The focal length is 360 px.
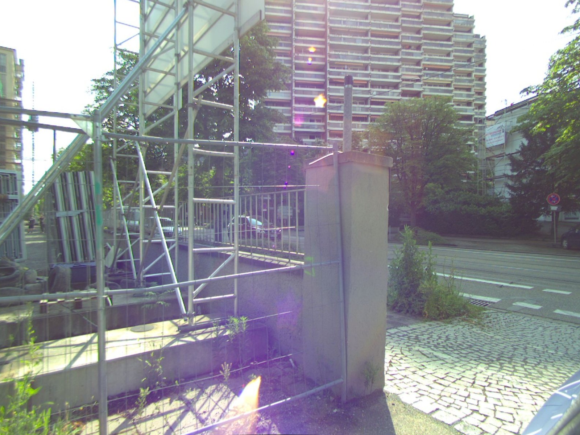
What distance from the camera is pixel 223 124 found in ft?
12.4

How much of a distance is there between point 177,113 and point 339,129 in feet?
5.48

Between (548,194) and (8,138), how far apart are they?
72.8m

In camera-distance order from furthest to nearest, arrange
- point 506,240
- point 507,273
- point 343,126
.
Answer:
1. point 506,240
2. point 507,273
3. point 343,126

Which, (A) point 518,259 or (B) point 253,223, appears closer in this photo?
(B) point 253,223

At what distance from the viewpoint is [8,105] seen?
1733 mm

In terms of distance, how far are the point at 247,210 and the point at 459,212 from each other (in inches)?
1072

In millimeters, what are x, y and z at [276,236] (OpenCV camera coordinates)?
(-152, 189, 3786)

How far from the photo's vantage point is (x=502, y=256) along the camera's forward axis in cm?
1444

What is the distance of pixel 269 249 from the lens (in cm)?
389

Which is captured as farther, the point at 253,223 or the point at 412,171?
the point at 412,171

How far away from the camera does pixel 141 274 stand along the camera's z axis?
6.89 meters

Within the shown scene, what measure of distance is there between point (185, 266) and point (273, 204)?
1964 millimetres

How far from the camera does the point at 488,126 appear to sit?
36702mm

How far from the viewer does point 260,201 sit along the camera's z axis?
13.3 ft

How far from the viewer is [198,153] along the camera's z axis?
591 inches

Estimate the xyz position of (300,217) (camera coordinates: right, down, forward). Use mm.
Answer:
(89, 3, 3187)

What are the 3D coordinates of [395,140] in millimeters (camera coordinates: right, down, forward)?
(7919, -5609, 27436)

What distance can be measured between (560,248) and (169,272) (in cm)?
1958

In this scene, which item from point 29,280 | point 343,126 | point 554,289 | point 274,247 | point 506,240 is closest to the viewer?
point 343,126

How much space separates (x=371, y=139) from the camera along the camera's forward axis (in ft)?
90.7

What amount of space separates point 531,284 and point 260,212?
8.02 metres

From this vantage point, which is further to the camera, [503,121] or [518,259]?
[503,121]
